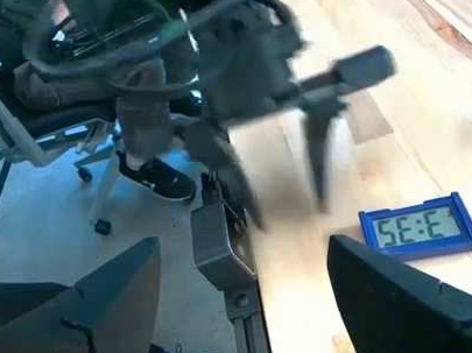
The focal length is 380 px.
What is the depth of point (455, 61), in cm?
32.0
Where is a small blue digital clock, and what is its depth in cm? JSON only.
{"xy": [424, 231], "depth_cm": 23.4}
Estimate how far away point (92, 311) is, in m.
0.064
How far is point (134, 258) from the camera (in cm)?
8.9
